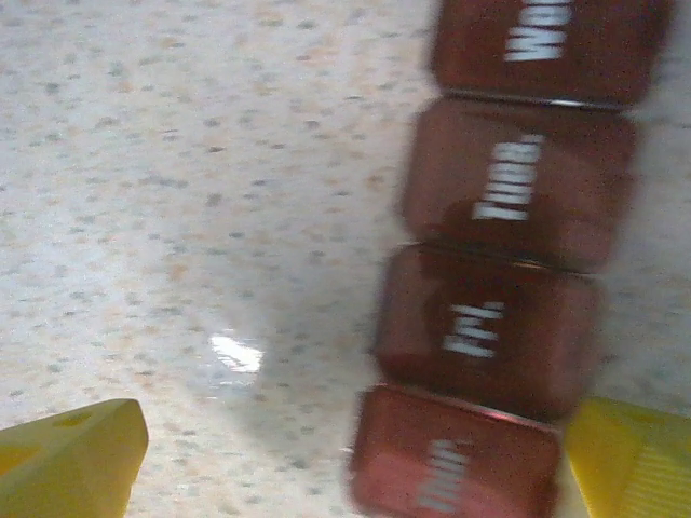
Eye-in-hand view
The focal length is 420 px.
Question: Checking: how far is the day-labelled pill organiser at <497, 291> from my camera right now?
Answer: 78 millimetres

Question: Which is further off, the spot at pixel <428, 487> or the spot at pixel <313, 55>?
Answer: The spot at pixel <313, 55>

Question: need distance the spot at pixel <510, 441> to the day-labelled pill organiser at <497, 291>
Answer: 28 millimetres

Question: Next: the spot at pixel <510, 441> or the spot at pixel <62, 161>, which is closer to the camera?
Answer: The spot at pixel <510, 441>

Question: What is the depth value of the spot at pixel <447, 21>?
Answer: 79 millimetres

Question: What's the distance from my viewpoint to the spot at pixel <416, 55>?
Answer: 104 millimetres

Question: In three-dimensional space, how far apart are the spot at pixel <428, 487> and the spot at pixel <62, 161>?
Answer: 145 millimetres

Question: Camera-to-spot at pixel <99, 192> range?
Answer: 133 millimetres

